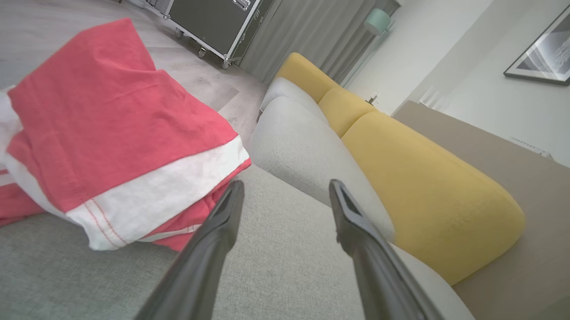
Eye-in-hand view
[INFO] Distance (the surface at (x=404, y=32), the garment at (x=111, y=133)): 314 cm
[INFO] distance camera to the surface at (x=372, y=272): 6 cm
[INFO] the garment at (x=111, y=133) observed depth: 15 cm
